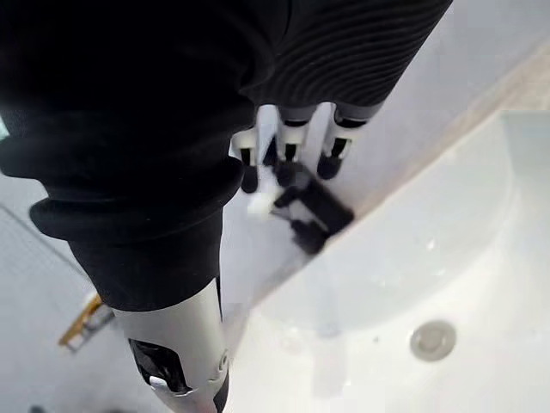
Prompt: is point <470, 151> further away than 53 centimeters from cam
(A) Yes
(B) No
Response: B

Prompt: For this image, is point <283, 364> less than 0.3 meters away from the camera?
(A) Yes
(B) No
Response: B

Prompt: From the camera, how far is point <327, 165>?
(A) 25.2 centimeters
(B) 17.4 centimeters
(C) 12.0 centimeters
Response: B

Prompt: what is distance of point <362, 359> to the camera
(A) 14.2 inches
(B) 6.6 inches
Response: A

